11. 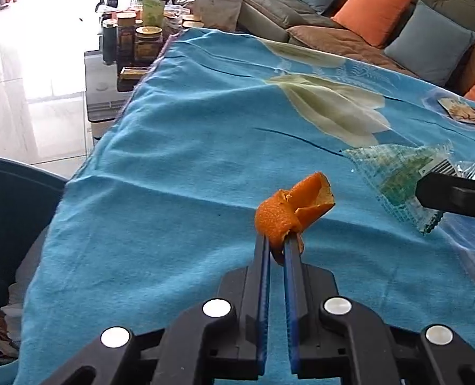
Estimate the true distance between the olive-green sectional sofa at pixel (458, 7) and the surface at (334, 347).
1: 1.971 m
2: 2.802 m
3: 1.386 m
1
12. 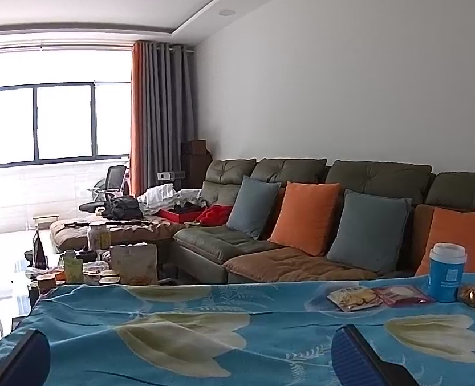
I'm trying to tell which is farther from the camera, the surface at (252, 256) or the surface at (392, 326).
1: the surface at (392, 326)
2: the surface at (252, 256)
2
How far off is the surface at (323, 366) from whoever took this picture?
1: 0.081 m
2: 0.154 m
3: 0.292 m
3
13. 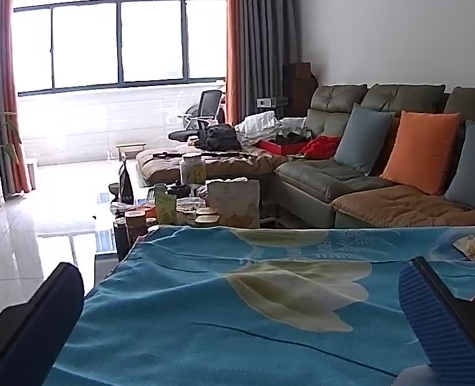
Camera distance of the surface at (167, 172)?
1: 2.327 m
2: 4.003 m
1
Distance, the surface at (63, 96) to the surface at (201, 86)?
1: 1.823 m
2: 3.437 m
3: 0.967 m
1
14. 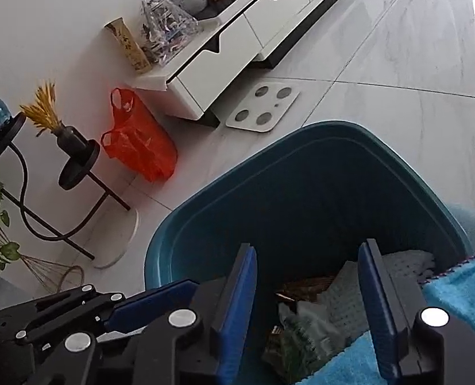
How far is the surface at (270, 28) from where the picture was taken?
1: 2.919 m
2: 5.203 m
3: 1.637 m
3
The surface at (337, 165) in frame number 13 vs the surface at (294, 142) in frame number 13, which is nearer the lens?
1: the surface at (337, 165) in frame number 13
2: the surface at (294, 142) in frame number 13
1
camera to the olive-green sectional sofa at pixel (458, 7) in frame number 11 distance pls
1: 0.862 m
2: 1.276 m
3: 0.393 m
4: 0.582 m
2
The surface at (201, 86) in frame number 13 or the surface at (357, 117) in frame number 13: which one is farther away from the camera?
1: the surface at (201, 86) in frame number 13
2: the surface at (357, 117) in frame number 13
1
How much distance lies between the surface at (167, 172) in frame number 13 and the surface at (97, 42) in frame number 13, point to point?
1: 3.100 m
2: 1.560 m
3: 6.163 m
1
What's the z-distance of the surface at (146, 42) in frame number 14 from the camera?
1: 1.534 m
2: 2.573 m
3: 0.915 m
1
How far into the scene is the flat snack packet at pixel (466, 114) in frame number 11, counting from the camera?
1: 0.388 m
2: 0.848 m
1
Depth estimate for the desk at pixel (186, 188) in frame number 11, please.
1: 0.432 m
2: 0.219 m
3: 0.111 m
2
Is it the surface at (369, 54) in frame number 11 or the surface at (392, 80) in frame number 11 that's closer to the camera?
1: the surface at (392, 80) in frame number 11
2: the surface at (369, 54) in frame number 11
1
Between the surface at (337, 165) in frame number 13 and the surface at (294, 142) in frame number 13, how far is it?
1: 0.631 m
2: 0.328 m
1
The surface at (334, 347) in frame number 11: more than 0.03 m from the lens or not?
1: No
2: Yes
2
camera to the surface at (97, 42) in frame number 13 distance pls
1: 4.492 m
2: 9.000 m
1
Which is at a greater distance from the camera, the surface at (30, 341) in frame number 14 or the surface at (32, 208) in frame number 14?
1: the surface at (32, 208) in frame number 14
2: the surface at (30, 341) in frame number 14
1
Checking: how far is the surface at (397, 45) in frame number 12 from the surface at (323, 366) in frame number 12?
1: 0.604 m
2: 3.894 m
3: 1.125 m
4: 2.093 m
4
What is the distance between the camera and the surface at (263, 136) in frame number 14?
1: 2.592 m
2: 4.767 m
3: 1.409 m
3
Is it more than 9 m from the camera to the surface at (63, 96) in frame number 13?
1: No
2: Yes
1
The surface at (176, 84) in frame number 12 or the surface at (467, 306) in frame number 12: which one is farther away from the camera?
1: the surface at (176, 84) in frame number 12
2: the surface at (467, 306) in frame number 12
1
